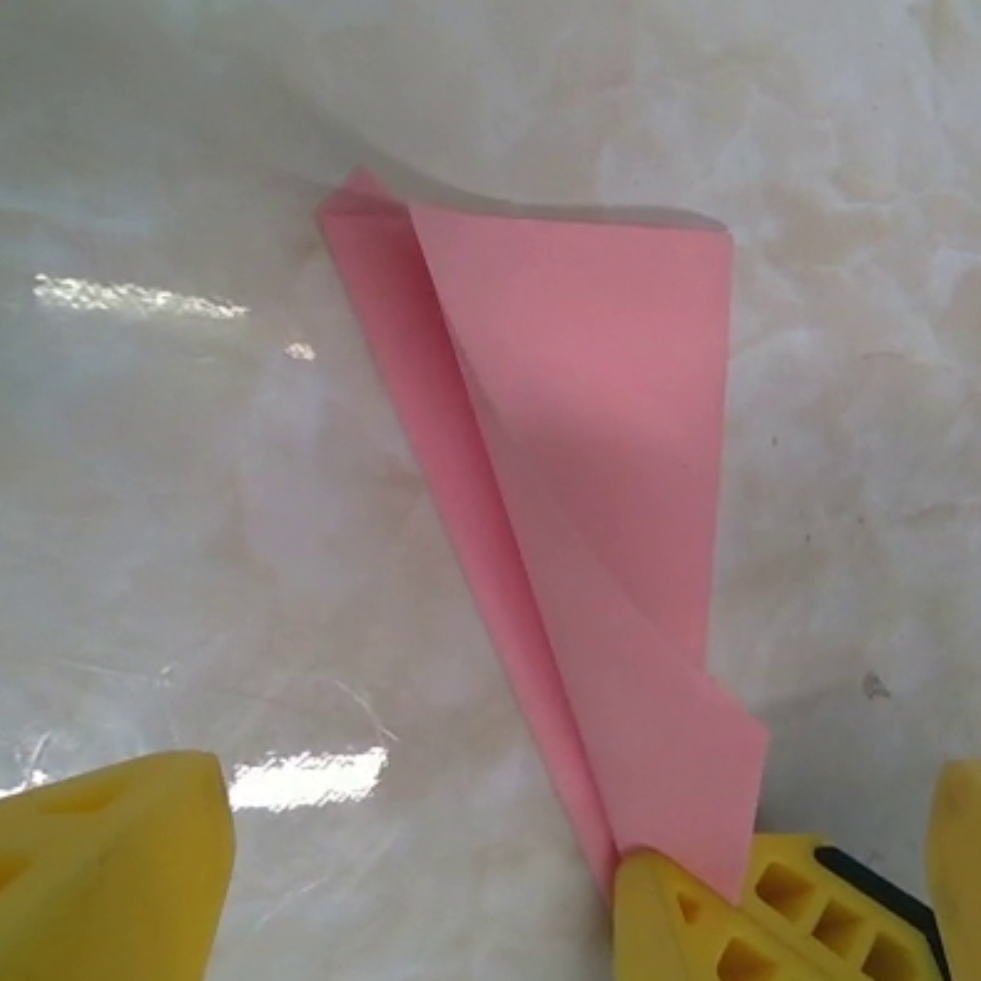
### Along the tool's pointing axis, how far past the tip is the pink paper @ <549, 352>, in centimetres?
10.1 centimetres

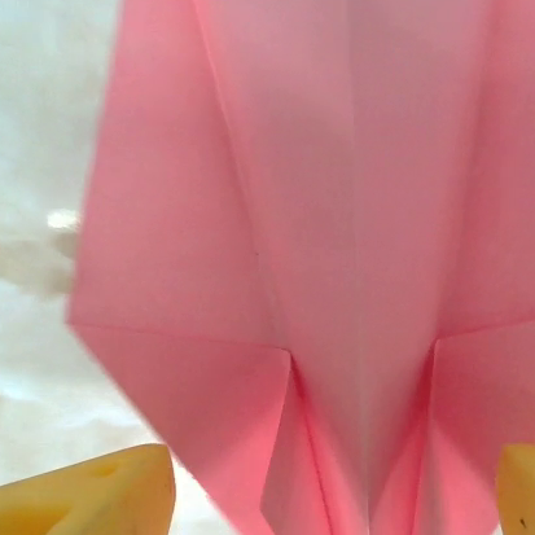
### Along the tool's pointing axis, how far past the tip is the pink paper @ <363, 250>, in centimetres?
4.4 centimetres

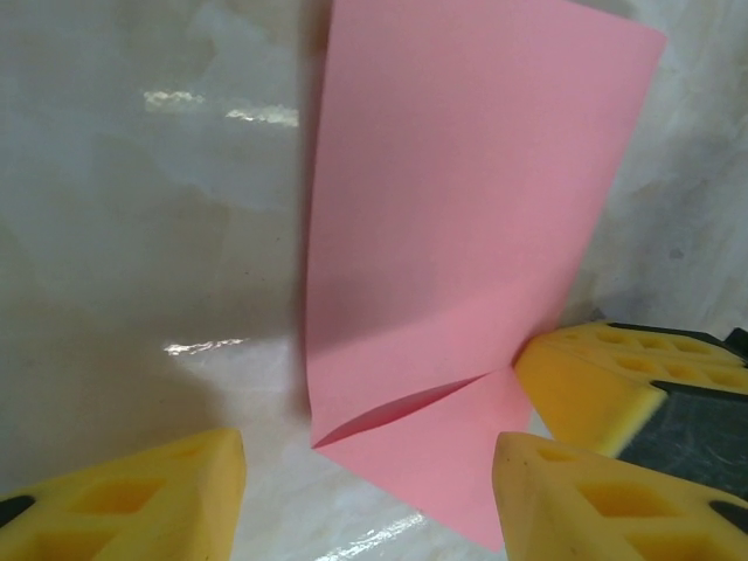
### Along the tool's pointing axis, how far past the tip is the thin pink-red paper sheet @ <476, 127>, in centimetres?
4.2 centimetres

